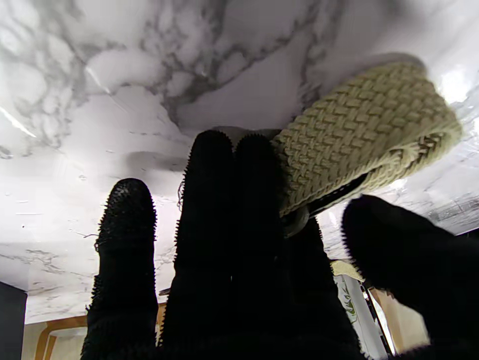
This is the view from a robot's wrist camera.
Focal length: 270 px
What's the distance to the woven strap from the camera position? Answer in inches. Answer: It's 3.6 in away.
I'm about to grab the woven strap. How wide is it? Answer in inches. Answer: Approximately 2.3 in.
